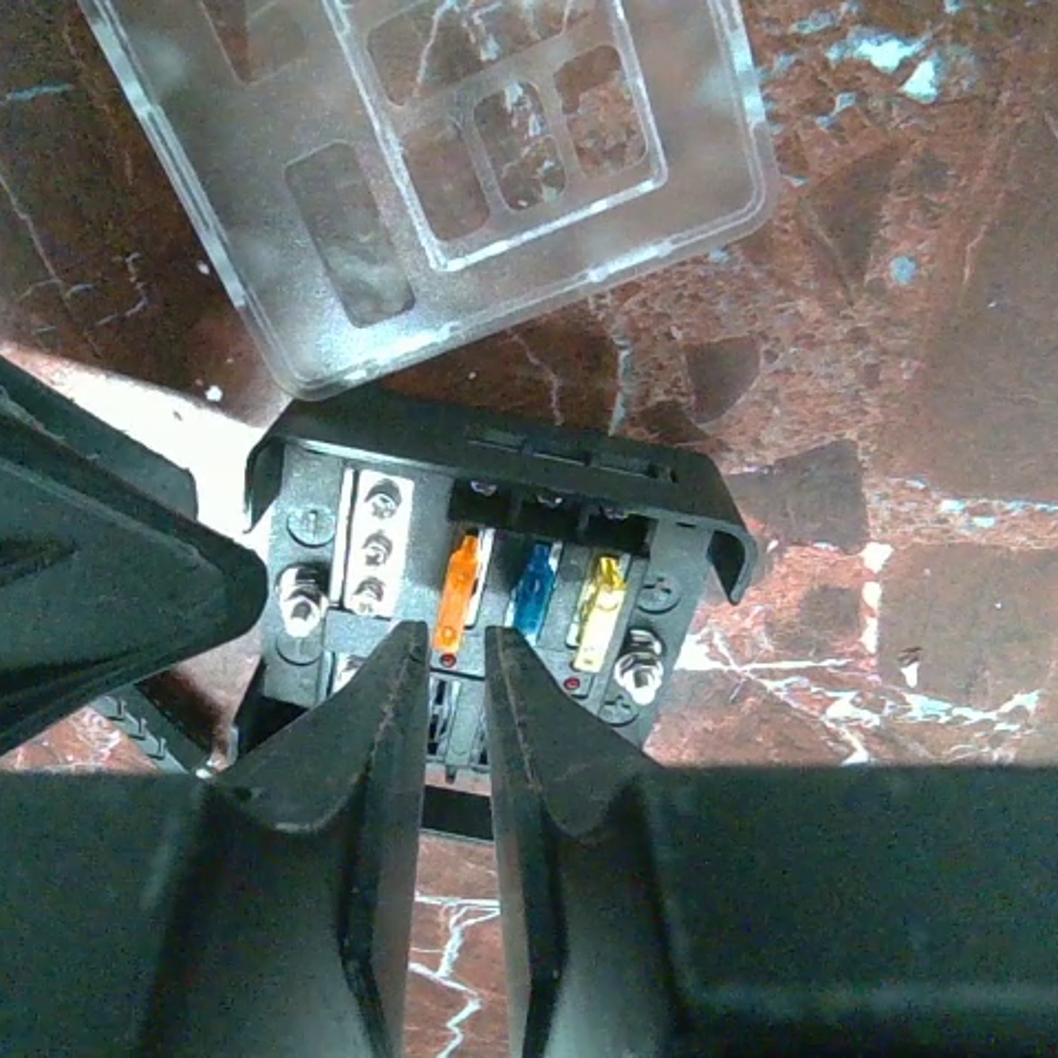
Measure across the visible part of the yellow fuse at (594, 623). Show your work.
Real size ≈ 2.2 cm
Opposite edges: (580, 671), (615, 559)
Size in pixels = √((615 − 580)² + (671 − 559)²) = 117 px
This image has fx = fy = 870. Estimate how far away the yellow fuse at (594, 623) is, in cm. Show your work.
Distance = focal length × real size ÷ size in pixels = 870 × 2.2 ÷ 117 = 16.4 cm
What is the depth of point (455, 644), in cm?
16.3
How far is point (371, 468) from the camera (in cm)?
15.0
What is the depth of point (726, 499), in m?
0.150
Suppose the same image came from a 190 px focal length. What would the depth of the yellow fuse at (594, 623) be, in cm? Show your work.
Distance = focal length × real size ÷ size in pixels = 190 × 2.2 ÷ 117 = 3.6 cm
